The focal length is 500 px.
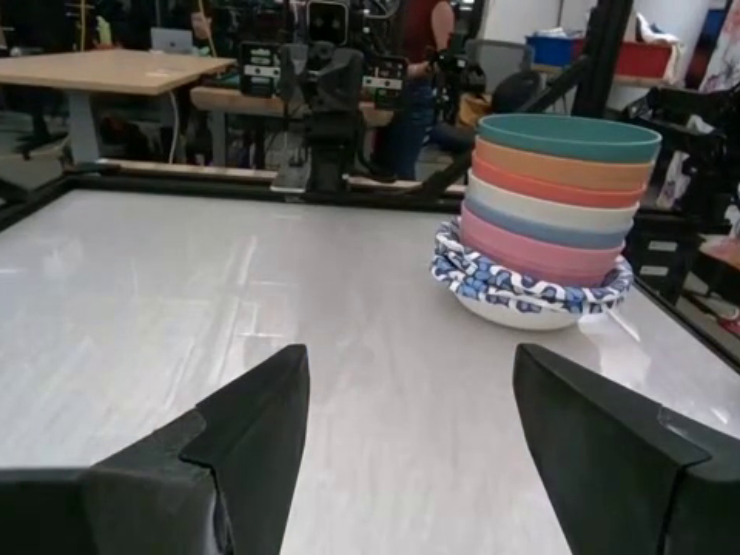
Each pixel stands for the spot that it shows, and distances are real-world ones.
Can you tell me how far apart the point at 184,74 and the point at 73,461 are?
96.02 inches

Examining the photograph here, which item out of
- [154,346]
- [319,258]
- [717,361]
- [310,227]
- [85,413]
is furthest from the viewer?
[310,227]

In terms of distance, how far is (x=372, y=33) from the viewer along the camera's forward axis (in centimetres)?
60.9

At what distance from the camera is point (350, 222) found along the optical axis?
28.92 inches

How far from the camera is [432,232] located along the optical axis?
2.417ft

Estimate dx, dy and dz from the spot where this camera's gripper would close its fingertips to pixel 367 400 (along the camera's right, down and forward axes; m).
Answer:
(-0.011, 0.070, 0.257)

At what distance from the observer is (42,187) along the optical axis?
68.8cm

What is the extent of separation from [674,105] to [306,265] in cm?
67.8

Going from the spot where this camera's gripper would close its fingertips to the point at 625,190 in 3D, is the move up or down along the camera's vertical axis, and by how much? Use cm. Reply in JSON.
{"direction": "up", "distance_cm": 9.1}

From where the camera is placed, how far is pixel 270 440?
0.077 metres

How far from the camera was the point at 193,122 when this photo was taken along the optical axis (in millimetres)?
2703

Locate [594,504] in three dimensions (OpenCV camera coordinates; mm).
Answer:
(34, 35, 76)

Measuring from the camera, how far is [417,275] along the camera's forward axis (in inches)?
23.05

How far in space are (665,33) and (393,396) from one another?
14.537 ft

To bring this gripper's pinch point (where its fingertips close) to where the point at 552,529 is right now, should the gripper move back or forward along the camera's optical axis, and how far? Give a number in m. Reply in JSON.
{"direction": "forward", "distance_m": 0.168}

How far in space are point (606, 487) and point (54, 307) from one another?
0.479 m

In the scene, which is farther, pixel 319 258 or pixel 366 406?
pixel 319 258

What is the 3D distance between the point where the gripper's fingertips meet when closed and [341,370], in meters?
0.293

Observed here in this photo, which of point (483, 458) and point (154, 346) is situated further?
point (154, 346)

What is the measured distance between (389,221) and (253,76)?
28.3 cm

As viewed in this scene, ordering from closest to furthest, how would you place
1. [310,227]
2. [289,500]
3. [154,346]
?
[289,500] < [154,346] < [310,227]

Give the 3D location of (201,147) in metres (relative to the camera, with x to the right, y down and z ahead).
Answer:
(-0.944, -0.727, 2.780)

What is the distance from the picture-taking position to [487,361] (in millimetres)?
431

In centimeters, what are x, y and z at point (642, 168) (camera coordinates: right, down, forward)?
(22.1, -8.8, 40.5)

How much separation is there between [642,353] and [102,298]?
50.7 centimetres

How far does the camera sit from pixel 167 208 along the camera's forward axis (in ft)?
2.322

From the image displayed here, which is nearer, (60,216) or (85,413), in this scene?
(85,413)
